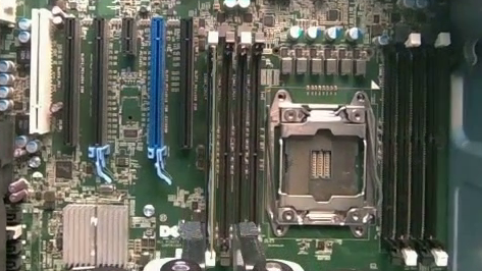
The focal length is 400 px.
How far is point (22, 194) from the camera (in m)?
0.28
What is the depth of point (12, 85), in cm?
28.7
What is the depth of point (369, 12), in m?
0.29
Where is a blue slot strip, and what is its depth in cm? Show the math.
Position in the image: (158, 152)
Edges: (154, 17), (160, 177)
Size in the image = √((160 - 154)² + (177 - 17)²) = 160 px
Physical size ≈ 11.0 cm
Distance = focal length · physical size / size in the image = 400 · 11.0 / 160 = 27.5 cm
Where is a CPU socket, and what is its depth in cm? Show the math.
Position in the image: (321, 145)
Edges: (321, 225), (324, 104)
Size in the image = √((324 - 321)² + (225 - 104)²) = 121 px
Physical size ≈ 8.5 cm
Distance = focal length · physical size / size in the image = 400 · 8.5 / 121 = 28.1 cm
